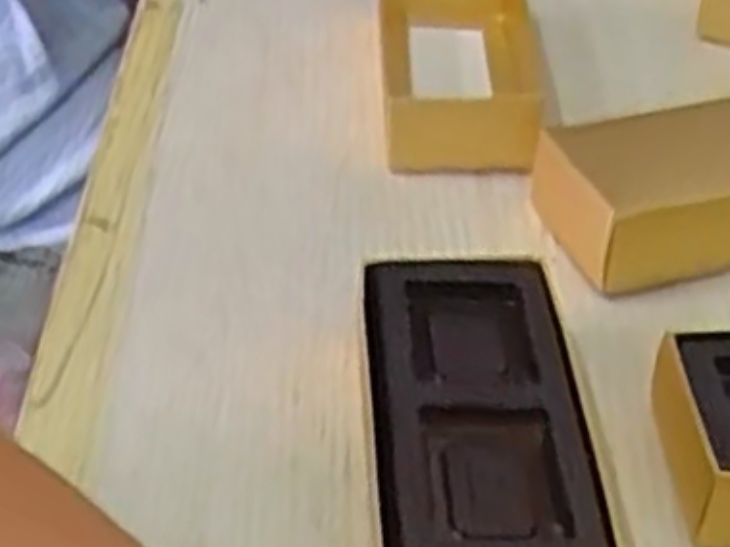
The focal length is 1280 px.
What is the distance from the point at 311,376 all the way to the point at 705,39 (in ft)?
0.84

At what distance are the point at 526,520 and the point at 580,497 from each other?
16 millimetres

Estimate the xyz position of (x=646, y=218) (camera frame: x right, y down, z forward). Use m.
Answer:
(0.089, -0.017, 0.402)

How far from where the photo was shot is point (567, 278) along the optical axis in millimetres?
423

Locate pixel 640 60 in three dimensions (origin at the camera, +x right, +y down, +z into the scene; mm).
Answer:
(125, -96, 571)

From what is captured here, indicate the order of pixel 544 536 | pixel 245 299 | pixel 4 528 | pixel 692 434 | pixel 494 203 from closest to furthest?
pixel 4 528
pixel 544 536
pixel 692 434
pixel 245 299
pixel 494 203

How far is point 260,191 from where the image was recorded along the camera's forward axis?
1.467 ft

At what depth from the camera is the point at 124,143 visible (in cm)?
47.1

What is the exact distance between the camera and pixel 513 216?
1.495 feet

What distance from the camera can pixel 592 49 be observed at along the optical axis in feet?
1.91

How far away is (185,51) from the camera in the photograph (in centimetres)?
51.5

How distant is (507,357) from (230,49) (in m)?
0.22

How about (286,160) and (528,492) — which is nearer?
(528,492)

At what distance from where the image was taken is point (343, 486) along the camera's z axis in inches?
14.22

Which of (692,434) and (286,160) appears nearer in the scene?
(692,434)

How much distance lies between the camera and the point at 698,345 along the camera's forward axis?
0.35 metres

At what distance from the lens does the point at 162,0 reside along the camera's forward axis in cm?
54.7

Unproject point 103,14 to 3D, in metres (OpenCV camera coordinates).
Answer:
(-0.186, -0.184, 0.911)

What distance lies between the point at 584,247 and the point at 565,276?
13 mm

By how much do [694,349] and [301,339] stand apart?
0.399 feet

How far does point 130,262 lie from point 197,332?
0.04 meters

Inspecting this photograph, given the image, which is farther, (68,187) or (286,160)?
(68,187)

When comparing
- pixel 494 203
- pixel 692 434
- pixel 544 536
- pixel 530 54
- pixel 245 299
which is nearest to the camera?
pixel 544 536
